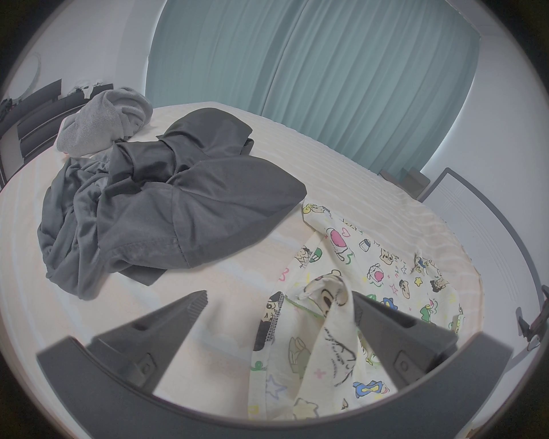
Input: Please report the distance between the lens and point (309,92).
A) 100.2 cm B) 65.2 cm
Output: A
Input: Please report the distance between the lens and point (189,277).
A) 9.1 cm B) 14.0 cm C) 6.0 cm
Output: B
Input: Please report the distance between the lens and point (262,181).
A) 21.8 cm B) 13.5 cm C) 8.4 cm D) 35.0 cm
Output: A
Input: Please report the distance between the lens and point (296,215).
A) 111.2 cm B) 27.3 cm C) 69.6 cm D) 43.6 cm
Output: B
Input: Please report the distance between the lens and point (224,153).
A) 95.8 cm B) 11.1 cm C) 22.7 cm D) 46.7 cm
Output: C
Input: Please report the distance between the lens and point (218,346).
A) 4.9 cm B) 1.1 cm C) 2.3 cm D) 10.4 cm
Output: D
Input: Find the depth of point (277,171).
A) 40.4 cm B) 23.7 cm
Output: B
